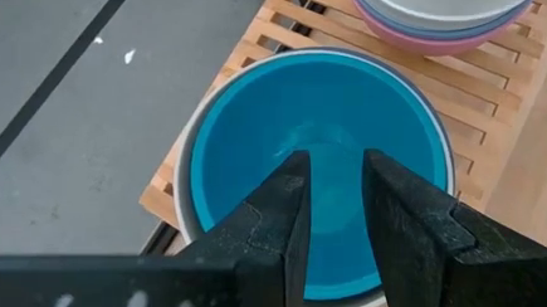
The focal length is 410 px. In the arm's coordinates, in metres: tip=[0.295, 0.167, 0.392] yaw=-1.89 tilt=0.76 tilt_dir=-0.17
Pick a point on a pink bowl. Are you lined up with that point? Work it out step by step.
Pink bowl: at (419, 45)
Spot straight below the gripper: (358, 224)
Gap right in the image ≈ 0.050 m
Gap up in the image ≈ 0.125 m
Image right, in the arm's axes = (cos(yaw), sin(yaw)) = (cos(-1.89), sin(-1.89)) = (-0.314, -0.949)
Image up, in the arm's axes = (-sin(yaw), cos(yaw)) = (0.949, -0.314)
Move = gap right * image right + gap up * image up = 0.050 * (-0.314, -0.949) + 0.125 * (0.949, -0.314) = (0.103, -0.087) m
Target = tip + move = (0.295, 0.167) + (0.103, -0.087) = (0.398, 0.080) m
Length of the move = sqrt(0.103^2 + (-0.087)^2) = 0.135 m
Lined up (within 0.02 m)? 0.135 >= 0.02, so no
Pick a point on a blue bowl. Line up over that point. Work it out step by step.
Blue bowl: at (321, 101)
Spot straight below the gripper: (358, 224)
Gap right in the image ≈ -0.023 m
Gap up in the image ≈ 0.087 m
Image right, in the arm's axes = (cos(yaw), sin(yaw)) = (cos(-1.89), sin(-1.89)) = (-0.314, -0.949)
Image up, in the arm's axes = (-sin(yaw), cos(yaw)) = (0.949, -0.314)
Move = gap right * image right + gap up * image up = -0.023 * (-0.314, -0.949) + 0.087 * (0.949, -0.314) = (0.090, -0.005) m
Target = tip + move = (0.295, 0.167) + (0.090, -0.005) = (0.385, 0.162) m
Length of the move = sqrt(0.090^2 + (-0.005)^2) = 0.090 m
Lined up already (within 0.02 m)? 0.090 >= 0.02, so no
